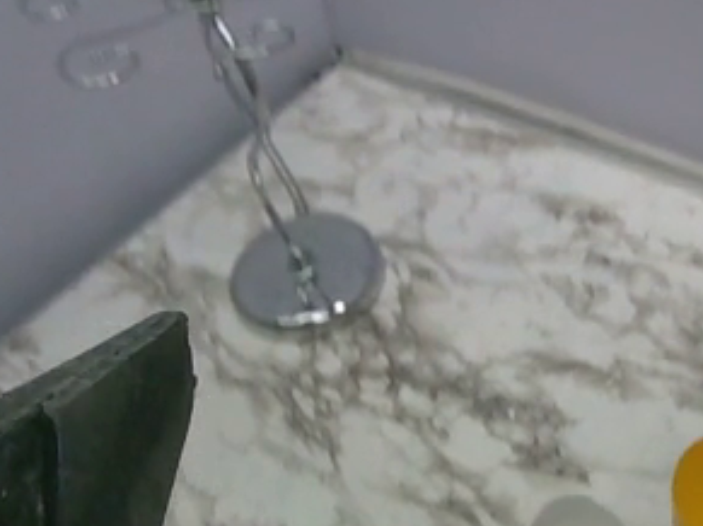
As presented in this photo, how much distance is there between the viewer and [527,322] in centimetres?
83.9

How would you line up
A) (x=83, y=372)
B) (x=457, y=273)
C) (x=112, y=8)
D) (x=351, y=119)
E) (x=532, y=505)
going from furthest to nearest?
(x=351, y=119) → (x=112, y=8) → (x=457, y=273) → (x=532, y=505) → (x=83, y=372)

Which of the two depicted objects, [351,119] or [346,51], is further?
[346,51]

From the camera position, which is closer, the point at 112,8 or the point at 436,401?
the point at 436,401

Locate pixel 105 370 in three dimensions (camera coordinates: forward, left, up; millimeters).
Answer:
(125, 30, -13)

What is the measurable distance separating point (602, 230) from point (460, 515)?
1.032 feet

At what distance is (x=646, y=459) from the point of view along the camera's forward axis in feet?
2.37

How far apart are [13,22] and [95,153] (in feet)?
0.53

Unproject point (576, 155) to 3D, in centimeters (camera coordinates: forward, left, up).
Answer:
(96.8, -23.4, 11.2)

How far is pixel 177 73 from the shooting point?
105.5 centimetres

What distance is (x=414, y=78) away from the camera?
3.659 ft

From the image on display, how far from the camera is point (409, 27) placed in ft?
3.61

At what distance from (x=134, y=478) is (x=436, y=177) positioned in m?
0.87

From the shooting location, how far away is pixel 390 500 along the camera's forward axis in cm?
75.5

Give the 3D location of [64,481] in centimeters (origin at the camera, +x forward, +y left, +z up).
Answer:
(11.3, 3.1, -2.4)

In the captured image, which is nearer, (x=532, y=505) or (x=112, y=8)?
(x=532, y=505)

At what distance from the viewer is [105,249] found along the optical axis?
3.510ft

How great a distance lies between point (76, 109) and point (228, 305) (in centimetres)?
24.8

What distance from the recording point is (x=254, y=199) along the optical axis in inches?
40.45

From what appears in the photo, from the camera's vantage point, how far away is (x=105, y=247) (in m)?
1.07

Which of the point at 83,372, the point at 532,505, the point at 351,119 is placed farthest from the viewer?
the point at 351,119

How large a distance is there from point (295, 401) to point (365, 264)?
0.477ft

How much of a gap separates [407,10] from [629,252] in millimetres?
406
